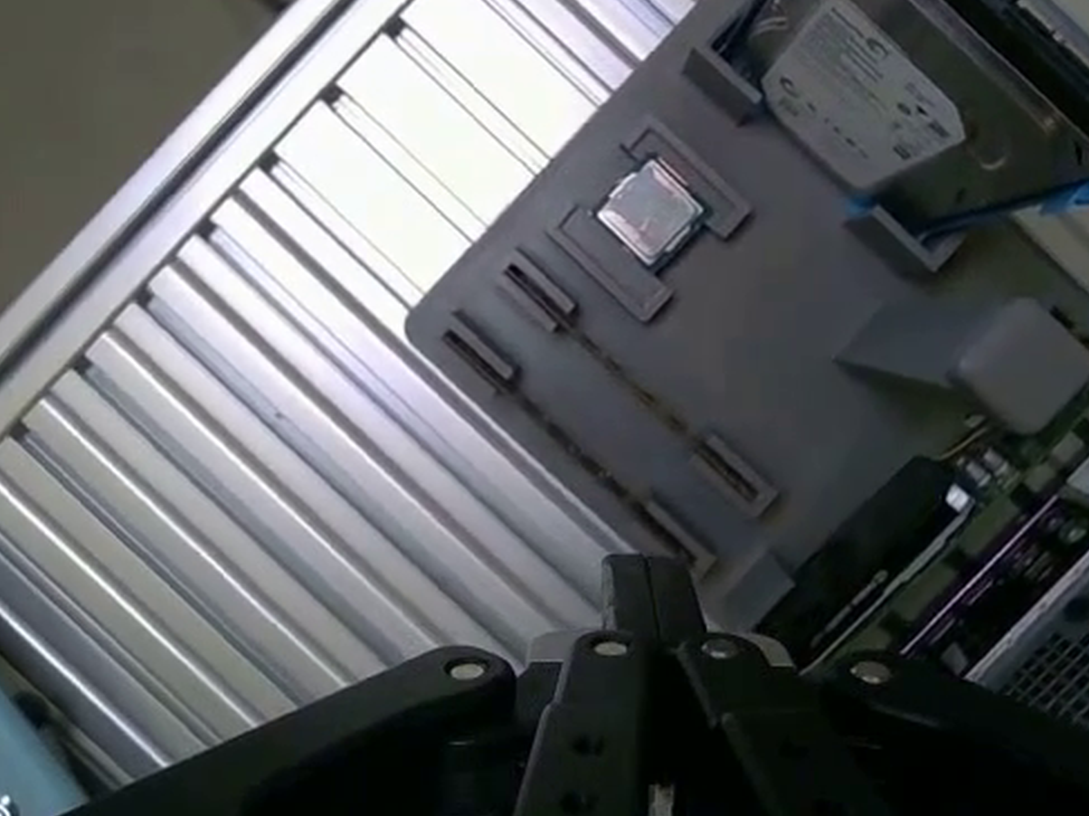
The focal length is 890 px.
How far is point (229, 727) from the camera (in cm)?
37.7
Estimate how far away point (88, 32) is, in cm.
111.1
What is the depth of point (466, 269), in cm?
36.9
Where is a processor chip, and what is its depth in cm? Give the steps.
Position in the image: (654, 213)
Edge pixels: (620, 182), (680, 242)
Span in pixels = sqrt((680 - 620)^2 + (242 - 182)^2) = 85 px
Actual span ≈ 3.4 cm
Distance = focal length * actual span / span in pixels = 890 * 3.4 / 85 = 35.6 cm
